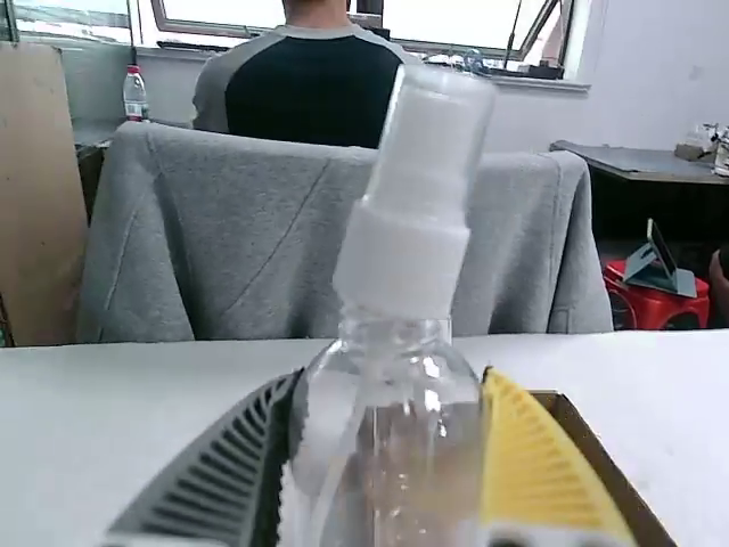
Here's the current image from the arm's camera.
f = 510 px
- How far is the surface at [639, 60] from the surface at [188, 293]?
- 90 in.
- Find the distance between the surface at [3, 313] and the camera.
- 34 in.
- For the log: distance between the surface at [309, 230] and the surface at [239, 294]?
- 4 in.
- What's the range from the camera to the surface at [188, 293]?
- 21 in.
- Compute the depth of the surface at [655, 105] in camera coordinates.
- 88 in.
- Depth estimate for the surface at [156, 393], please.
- 17 in.
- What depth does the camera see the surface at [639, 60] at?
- 85 in.
